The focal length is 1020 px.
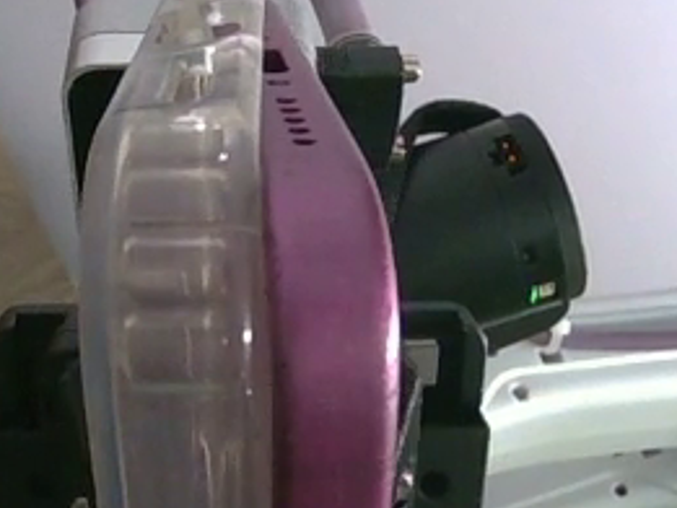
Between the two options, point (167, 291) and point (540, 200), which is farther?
point (540, 200)

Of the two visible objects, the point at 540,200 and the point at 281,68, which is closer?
the point at 281,68

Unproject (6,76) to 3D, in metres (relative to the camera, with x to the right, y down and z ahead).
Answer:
(-0.267, -0.143, 0.795)

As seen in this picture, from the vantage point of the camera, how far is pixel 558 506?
45.6 cm

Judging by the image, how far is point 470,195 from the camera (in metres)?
0.277

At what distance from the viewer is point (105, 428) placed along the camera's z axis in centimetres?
6.8

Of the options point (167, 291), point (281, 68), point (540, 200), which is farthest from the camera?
point (540, 200)

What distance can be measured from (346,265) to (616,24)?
73.5 centimetres

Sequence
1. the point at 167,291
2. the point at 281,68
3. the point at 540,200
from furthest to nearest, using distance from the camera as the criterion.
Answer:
the point at 540,200
the point at 281,68
the point at 167,291

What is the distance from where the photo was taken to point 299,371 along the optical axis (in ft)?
0.210

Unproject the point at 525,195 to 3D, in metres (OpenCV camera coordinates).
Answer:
(0.049, -0.016, 0.277)

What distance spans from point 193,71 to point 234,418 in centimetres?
3.1

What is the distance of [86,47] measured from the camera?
6.42 inches

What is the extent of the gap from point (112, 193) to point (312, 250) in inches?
0.57

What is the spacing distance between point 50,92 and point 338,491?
77.7cm

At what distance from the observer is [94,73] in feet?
0.524

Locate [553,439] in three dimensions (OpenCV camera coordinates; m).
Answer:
(0.075, 0.065, 0.368)

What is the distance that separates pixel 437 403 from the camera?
21.5 centimetres

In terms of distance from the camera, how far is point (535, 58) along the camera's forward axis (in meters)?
0.762

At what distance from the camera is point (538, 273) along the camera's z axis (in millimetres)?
280

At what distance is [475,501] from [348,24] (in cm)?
10.3

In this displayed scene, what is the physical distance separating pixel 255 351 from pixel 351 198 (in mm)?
13
